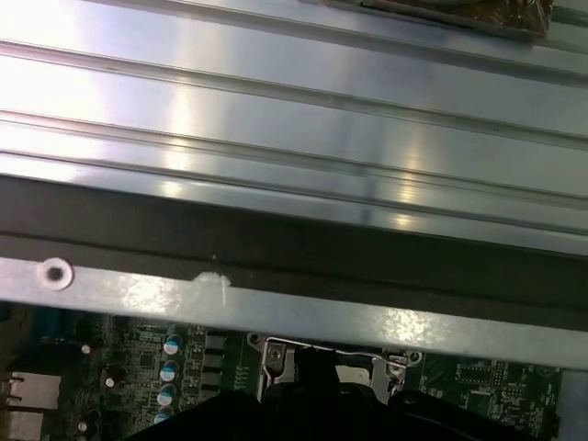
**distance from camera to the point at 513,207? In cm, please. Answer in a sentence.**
I'd estimate 23.5 centimetres.

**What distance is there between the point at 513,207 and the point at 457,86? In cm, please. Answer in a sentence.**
They're about 8.6 centimetres apart.

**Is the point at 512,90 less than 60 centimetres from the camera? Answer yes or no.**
yes

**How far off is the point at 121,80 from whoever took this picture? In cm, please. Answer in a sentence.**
It's 21.3 centimetres away.

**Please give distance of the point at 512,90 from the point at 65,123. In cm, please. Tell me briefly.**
About 27.9 centimetres.

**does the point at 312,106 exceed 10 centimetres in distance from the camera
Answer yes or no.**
yes

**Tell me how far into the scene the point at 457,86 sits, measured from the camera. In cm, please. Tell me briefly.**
Depth: 23.2 centimetres.

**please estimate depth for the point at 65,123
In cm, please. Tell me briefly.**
Close to 21.0 centimetres.

